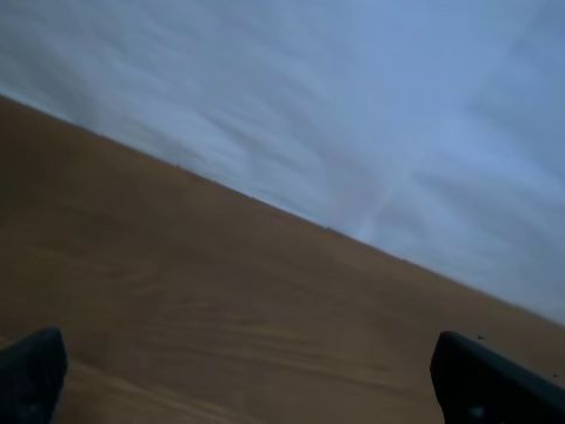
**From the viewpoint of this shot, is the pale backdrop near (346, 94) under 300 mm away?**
no

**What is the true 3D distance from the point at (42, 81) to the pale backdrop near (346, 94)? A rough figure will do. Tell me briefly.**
It comes to 482 mm.

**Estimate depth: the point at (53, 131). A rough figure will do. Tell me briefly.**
Roughly 587 mm.

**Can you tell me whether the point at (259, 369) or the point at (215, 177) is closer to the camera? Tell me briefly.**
The nearer one is the point at (259, 369).

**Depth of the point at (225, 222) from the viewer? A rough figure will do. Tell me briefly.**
Around 604 mm.

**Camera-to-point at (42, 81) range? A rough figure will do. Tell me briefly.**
578 mm or so.

